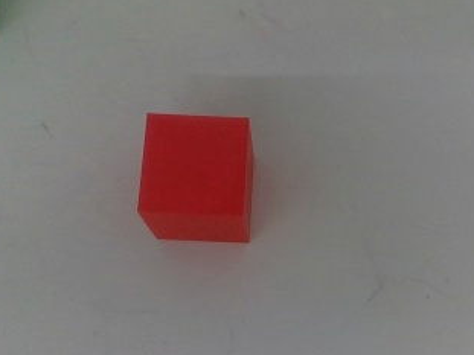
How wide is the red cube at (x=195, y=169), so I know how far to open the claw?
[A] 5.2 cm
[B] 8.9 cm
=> [A] 5.2 cm
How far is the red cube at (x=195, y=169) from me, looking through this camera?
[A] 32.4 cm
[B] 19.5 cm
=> [A] 32.4 cm
